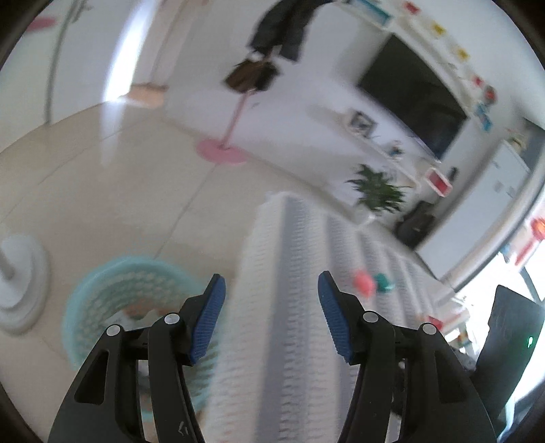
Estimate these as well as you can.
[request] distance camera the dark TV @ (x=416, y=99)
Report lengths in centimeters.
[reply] I'd estimate 113.0 cm.
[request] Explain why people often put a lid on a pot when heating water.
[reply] A lid traps heat so the water boils faster.
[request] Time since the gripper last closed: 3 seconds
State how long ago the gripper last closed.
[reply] 3 seconds ago
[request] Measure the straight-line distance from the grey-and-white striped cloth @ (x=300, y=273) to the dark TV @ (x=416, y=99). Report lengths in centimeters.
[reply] That's roughly 169.5 cm.
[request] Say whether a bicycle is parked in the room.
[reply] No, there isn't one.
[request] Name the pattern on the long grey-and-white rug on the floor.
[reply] Striped
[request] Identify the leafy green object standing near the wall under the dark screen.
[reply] Plant
